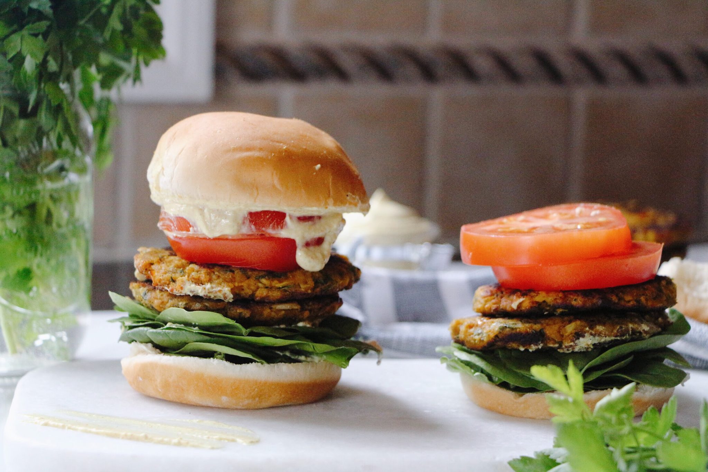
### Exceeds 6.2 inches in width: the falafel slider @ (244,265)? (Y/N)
N

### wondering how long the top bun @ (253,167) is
roughly 3.6 inches

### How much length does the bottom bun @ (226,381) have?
roughly 3.7 inches

